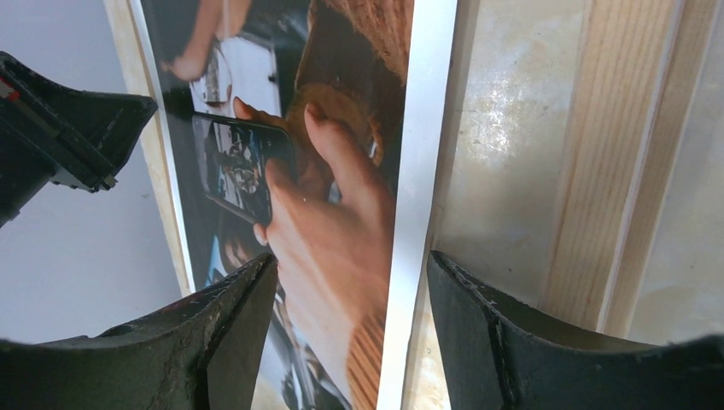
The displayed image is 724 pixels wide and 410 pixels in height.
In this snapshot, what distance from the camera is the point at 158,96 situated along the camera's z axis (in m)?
0.32

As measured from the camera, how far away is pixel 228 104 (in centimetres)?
22.7

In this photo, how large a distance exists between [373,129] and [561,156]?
2.75 inches

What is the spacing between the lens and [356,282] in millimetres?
189

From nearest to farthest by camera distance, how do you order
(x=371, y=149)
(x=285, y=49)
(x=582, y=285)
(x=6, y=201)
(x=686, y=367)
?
(x=686, y=367) → (x=582, y=285) → (x=371, y=149) → (x=285, y=49) → (x=6, y=201)

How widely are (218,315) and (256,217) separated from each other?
0.542ft

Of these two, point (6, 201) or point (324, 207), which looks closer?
point (324, 207)

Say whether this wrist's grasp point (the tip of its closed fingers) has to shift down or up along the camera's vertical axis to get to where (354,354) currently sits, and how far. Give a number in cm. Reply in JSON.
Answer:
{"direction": "down", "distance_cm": 6.5}

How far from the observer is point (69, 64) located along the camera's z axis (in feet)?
1.30

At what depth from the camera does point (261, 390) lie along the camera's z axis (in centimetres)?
35.4

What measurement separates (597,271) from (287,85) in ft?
0.49

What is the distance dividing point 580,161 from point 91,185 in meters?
0.29

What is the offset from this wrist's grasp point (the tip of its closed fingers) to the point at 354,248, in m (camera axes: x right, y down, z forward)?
(0.000, -0.001, 0.031)

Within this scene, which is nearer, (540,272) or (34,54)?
(540,272)

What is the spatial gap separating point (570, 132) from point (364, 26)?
0.08 meters

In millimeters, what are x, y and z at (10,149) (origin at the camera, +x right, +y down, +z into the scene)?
(-210, -34, 218)

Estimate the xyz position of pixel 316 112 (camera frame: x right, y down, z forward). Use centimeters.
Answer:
(-2.1, -4.4, 17.0)

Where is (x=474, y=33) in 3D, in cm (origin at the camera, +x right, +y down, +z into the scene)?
(3.3, -5.2, 11.0)

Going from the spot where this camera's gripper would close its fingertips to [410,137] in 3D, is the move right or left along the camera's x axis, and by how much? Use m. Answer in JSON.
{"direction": "right", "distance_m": 0.022}

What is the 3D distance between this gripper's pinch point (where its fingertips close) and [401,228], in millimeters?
24

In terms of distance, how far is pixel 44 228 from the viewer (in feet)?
1.35

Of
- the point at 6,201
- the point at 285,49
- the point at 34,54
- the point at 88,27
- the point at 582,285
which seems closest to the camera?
the point at 582,285

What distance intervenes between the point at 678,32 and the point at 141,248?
1.819ft

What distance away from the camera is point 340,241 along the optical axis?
0.19 metres

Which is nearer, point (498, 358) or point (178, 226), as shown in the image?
point (498, 358)

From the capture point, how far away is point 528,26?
0.10 metres

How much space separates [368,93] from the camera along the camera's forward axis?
143 millimetres
